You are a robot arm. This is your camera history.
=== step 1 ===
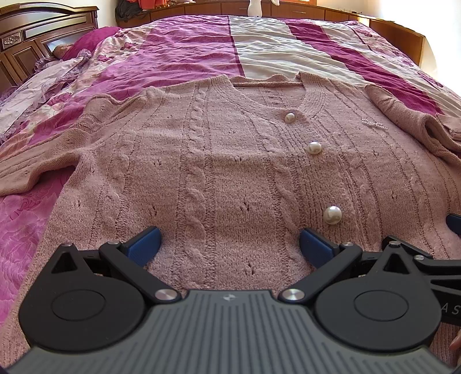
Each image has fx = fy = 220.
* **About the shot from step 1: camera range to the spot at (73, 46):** 783 mm
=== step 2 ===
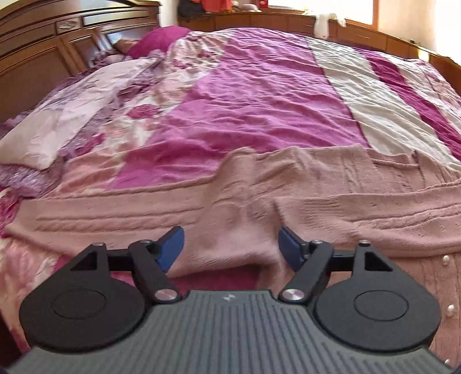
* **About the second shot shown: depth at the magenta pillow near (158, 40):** 894 mm
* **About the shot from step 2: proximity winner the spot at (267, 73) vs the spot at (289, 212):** The spot at (289, 212)
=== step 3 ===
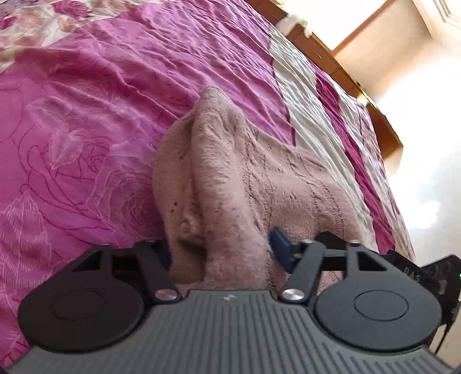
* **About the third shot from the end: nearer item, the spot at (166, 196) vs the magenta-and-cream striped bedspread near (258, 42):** The spot at (166, 196)
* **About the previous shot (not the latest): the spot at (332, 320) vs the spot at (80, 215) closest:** The spot at (332, 320)
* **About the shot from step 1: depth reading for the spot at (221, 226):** 145 mm
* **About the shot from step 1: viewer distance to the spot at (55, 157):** 173 mm
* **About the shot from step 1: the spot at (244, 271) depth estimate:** 121 mm
